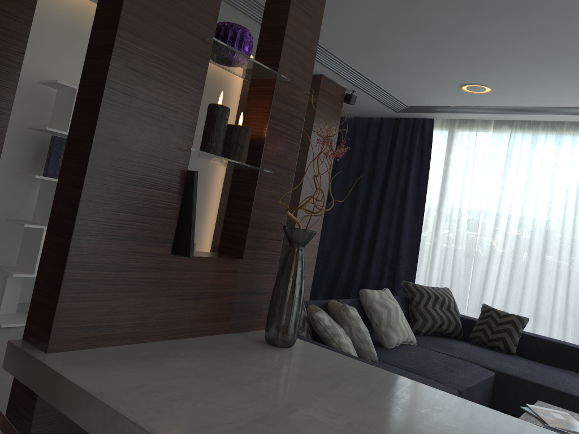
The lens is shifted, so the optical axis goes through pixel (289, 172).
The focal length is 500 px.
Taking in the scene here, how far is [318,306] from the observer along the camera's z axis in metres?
3.38

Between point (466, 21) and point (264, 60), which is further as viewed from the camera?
point (466, 21)

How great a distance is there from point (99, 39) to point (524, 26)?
280 cm

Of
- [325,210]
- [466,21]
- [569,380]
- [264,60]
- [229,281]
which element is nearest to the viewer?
[325,210]

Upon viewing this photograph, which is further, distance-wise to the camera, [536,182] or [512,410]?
[536,182]

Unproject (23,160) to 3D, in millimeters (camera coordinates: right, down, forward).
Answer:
(-2042, -90, 3833)

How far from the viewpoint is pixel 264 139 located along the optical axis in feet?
4.98

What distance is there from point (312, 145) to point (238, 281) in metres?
3.42

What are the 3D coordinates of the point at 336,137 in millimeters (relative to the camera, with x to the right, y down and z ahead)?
(486, -365, 5140)

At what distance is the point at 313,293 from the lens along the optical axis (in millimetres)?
6363

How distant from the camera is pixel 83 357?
1.05m

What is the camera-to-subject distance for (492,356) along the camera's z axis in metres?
3.93

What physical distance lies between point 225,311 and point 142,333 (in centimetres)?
29

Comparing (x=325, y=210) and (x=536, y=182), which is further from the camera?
(x=536, y=182)

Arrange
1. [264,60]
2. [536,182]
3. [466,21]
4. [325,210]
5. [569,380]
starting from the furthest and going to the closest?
[536,182] > [569,380] > [466,21] > [264,60] > [325,210]

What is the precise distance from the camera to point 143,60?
45.4 inches

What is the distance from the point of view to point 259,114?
1.55 meters

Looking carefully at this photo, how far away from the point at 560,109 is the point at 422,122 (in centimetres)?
160

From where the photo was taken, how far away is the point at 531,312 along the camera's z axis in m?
4.95

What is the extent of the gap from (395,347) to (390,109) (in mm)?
2887

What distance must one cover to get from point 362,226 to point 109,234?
5.24 metres

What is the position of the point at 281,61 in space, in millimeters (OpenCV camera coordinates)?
(-24, -343, 1546)

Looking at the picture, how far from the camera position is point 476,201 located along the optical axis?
543cm
